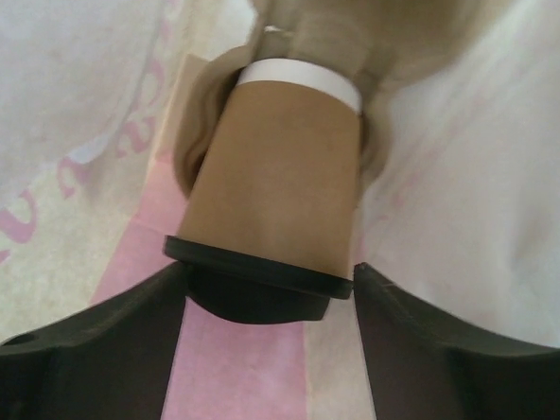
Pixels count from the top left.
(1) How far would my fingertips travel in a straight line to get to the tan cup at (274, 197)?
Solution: 1.2 inches
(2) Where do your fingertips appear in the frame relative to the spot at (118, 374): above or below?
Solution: above
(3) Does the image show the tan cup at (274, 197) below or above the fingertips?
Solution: above
